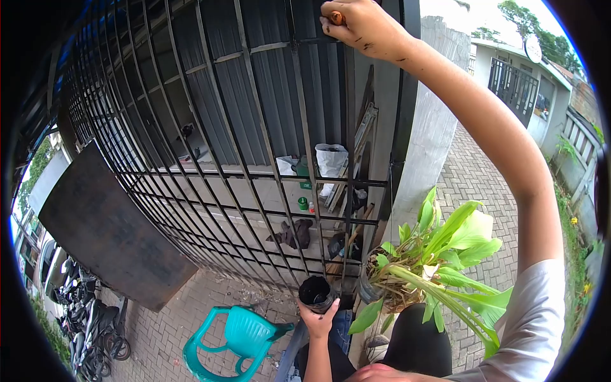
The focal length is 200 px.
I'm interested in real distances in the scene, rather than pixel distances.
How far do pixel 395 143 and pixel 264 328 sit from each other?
59.91 inches

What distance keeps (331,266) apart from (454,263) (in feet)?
3.712

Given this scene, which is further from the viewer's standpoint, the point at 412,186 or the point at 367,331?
the point at 367,331

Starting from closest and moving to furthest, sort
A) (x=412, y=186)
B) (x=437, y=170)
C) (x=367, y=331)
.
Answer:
(x=437, y=170)
(x=412, y=186)
(x=367, y=331)

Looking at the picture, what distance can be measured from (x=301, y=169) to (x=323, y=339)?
6.205ft

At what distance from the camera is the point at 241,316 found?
128.8 centimetres

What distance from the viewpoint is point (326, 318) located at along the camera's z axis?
437 millimetres

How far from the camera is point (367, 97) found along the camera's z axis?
5.035ft

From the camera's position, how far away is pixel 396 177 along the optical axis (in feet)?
1.651

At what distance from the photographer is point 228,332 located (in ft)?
3.994

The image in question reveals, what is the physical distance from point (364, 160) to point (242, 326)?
196.6cm

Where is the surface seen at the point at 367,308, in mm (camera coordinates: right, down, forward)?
(164, 331, 482)

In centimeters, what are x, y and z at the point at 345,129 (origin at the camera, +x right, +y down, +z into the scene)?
(34.7, -65.3, 188.5)

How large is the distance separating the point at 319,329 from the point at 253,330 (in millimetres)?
1157

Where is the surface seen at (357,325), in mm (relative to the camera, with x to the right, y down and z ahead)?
(132, 369, 446)

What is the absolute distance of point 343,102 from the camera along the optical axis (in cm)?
170.5

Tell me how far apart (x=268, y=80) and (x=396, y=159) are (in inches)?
70.13

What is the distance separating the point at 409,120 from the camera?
1.257 ft

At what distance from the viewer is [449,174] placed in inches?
93.63

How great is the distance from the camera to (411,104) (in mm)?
354

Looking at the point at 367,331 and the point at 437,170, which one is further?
the point at 367,331

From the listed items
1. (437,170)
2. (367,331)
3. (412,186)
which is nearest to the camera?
(437,170)
